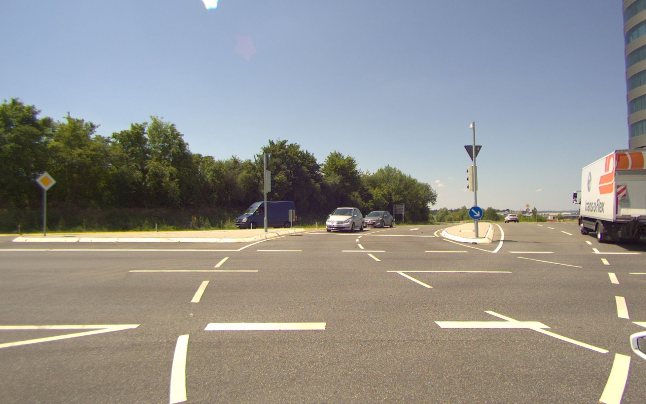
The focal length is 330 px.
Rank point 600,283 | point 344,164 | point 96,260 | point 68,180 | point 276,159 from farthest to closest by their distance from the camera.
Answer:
point 344,164
point 276,159
point 68,180
point 96,260
point 600,283

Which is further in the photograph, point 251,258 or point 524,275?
point 251,258

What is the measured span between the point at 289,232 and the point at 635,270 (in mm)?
13822

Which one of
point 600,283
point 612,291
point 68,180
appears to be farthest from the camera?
point 68,180

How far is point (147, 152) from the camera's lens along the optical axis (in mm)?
35637

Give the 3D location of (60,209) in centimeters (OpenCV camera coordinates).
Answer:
(-2169, 41, 2706)

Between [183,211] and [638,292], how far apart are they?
33.0 metres

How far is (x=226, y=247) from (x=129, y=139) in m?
25.9

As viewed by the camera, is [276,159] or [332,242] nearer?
[332,242]

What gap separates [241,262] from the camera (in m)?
8.82

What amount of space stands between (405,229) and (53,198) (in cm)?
2851

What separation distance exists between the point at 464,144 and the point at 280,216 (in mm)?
19142

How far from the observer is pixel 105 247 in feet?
35.5

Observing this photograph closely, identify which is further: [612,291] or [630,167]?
[630,167]

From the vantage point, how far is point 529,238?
15.3 metres

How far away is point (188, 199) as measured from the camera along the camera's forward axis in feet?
113

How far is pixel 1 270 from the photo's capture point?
736 cm

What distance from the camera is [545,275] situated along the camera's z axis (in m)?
7.40

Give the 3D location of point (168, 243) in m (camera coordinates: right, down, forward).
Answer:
(-5.76, 1.39, 12.13)

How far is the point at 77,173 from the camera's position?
28087mm

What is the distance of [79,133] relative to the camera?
28404 millimetres

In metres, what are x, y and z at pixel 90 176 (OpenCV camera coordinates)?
(-20.45, -2.33, 28.81)

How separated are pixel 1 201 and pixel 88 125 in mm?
8879
